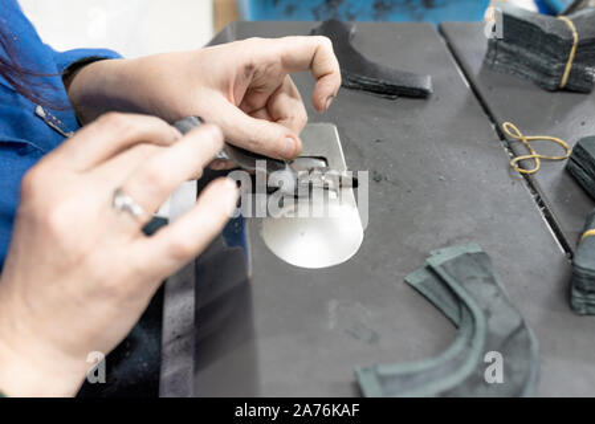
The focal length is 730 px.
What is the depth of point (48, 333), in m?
0.346
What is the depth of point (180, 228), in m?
0.340
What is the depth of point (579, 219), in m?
0.458
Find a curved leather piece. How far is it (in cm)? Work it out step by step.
Location: (370, 69)
Edges: (313, 29), (426, 97)
Apparent size = √((426 - 313)² + (97 - 29)²) = 132 px
Real size ≈ 10.0 cm
Distance = focal length × real size / apparent size = 730 × 10.0 / 132 = 55.3 cm
